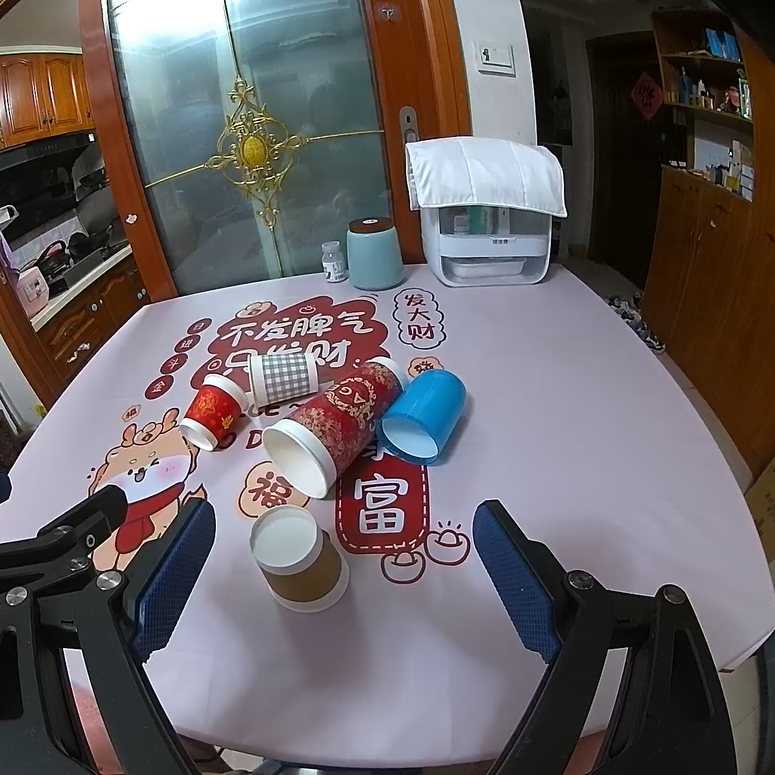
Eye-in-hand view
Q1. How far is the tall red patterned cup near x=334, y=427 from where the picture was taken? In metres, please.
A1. ~0.345 metres.

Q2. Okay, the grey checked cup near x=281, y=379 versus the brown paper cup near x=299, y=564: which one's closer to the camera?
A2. The brown paper cup.

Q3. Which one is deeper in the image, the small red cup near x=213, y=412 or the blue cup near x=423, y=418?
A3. The small red cup.

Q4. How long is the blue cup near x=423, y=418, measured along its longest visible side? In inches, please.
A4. ~4.4 inches.

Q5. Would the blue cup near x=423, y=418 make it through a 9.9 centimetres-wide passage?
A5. Yes.

